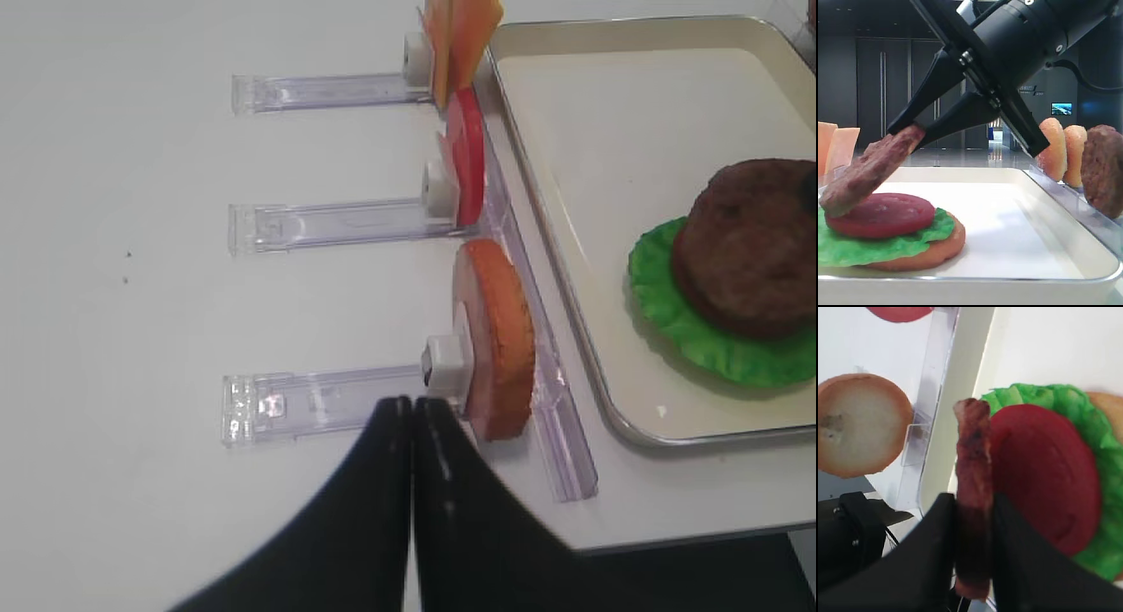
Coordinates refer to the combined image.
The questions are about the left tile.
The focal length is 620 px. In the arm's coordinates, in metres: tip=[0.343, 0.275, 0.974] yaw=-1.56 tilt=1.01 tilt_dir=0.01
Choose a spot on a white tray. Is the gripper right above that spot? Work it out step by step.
White tray: pixel (574, 142)
Going straight down, the gripper lands at: (411, 602)
Error right in the picture ≈ 0.118 m
Error up in the picture ≈ 0.284 m
Picture right, in the arm's axes = (cos(yaw), sin(yaw)) = (cos(-1.56), sin(-1.56)) = (0.011, -1.000)
Picture up, in the arm's axes = (-sin(yaw), cos(yaw)) = (1.000, 0.011)
Move = error right × picture right + error up × picture up = 0.118 × (0.011, -1.000) + 0.284 × (1.000, 0.011) = (0.285, -0.115) m
New position = tip + move = (0.343, 0.275) + (0.285, -0.115) = (0.628, 0.160) m
Distance to move = √(0.285² + (-0.115)²) = 0.307 m
Lined up (within 0.02 m)? 0.307 ≥ 0.02, so no
